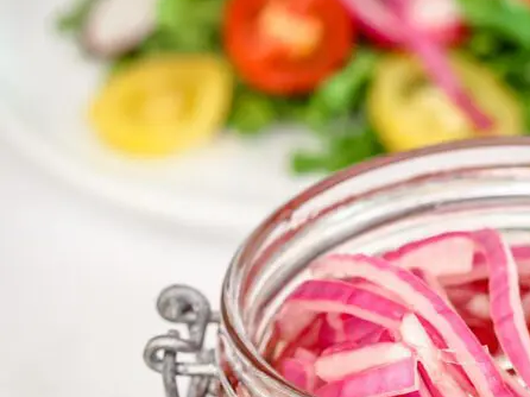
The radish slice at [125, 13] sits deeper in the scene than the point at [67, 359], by 3 in.
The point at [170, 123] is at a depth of 20 in.
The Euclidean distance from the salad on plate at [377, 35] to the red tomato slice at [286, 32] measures 1 in.
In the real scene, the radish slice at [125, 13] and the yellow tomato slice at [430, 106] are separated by 3 in, point to point.
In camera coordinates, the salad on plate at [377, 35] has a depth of 21 in.
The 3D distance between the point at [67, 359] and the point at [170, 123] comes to 3 in.
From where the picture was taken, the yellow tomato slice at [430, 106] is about 20 in away.
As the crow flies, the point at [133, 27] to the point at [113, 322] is 4 in.
